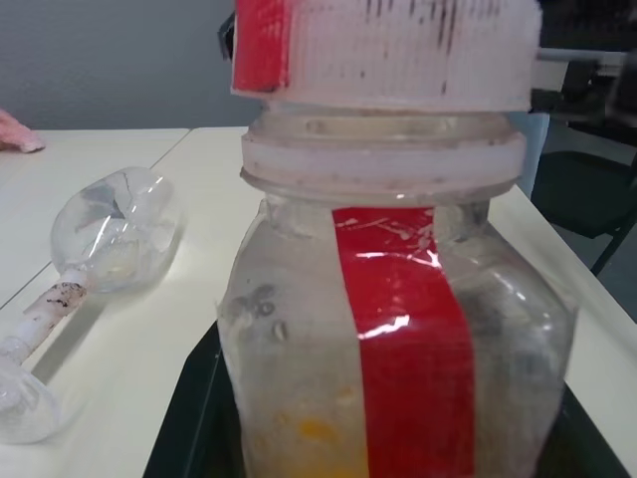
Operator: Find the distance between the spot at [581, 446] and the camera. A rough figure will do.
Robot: Roughly 6 cm from the viewpoint.
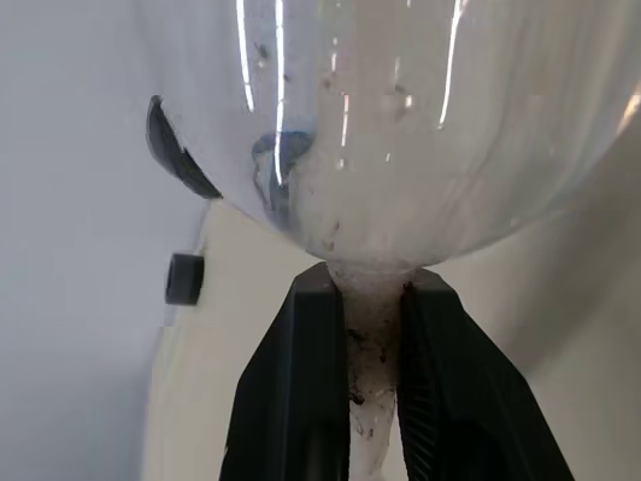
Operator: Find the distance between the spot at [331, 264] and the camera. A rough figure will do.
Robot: Roughly 8 cm from the viewpoint.
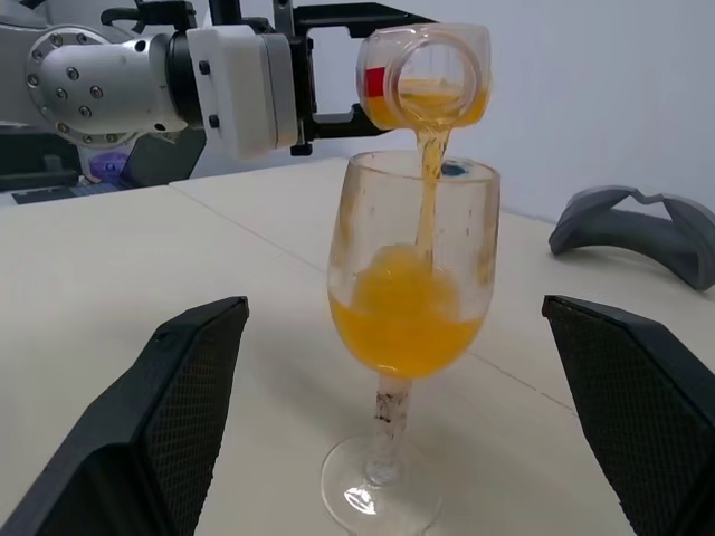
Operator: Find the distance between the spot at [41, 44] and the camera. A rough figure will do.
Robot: Roughly 21 cm from the viewpoint.
